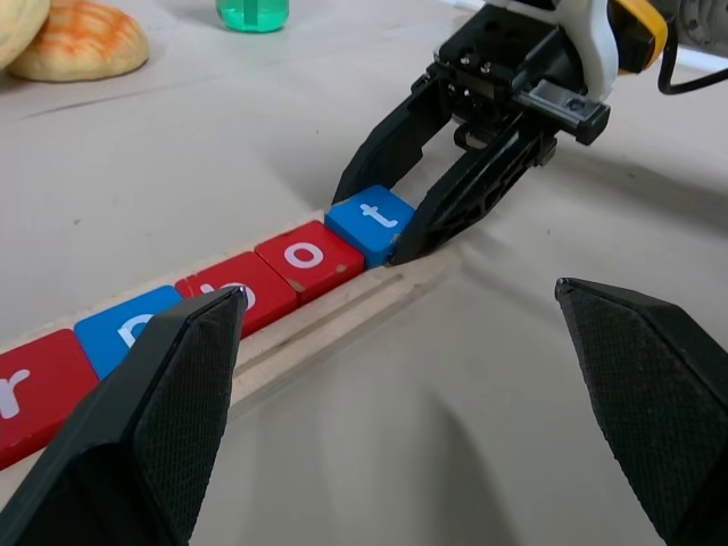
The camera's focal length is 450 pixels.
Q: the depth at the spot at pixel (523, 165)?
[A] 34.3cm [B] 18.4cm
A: B
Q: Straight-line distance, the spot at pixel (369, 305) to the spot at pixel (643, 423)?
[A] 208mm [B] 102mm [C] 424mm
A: B
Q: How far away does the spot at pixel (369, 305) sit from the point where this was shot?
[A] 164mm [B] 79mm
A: A
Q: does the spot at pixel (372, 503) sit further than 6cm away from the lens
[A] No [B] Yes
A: B
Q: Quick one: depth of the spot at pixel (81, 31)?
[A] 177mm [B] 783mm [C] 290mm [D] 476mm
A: C
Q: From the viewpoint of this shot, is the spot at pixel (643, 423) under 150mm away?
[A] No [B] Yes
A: B
